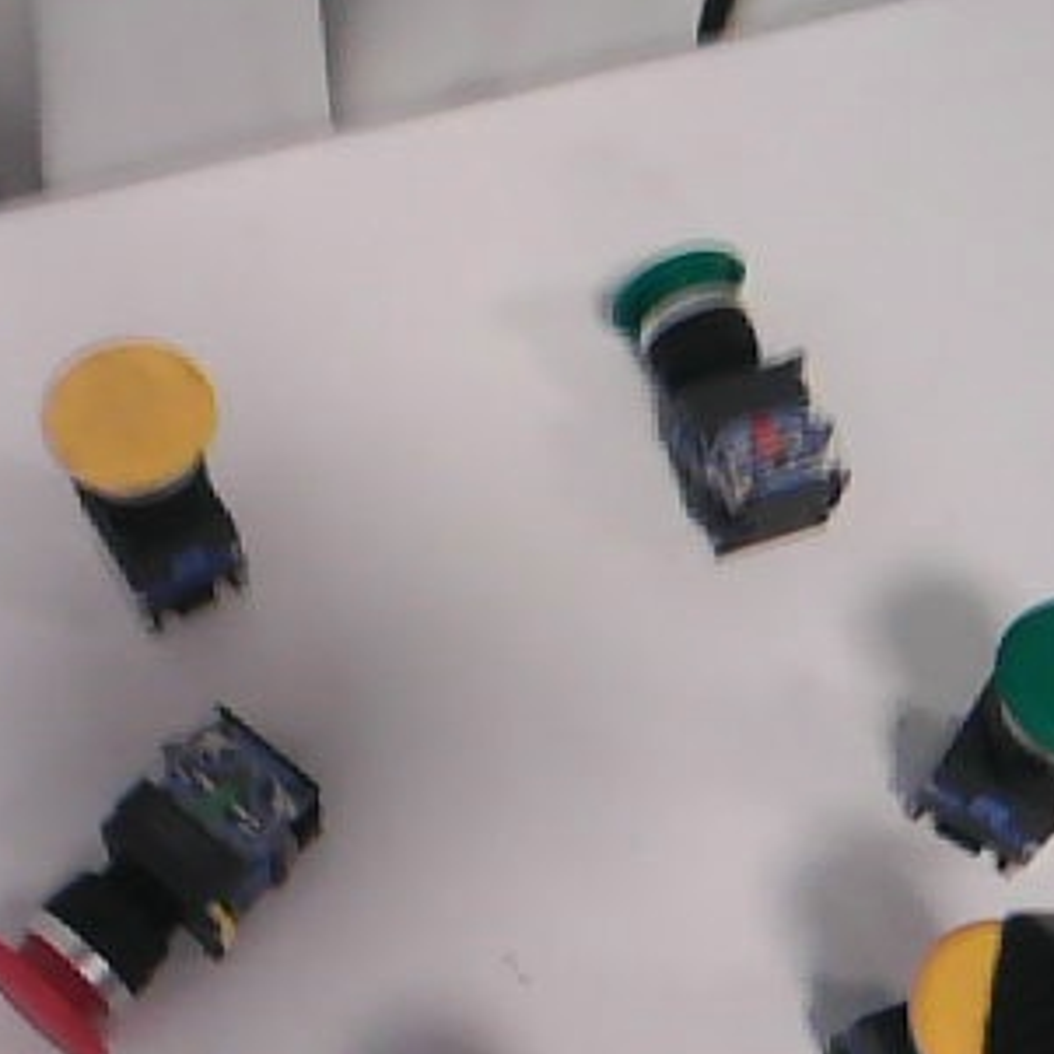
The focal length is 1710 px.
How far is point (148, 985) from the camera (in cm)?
39.9
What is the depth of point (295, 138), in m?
0.515
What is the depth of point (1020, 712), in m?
0.358
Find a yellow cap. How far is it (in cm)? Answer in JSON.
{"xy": [134, 400], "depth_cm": 38.0}
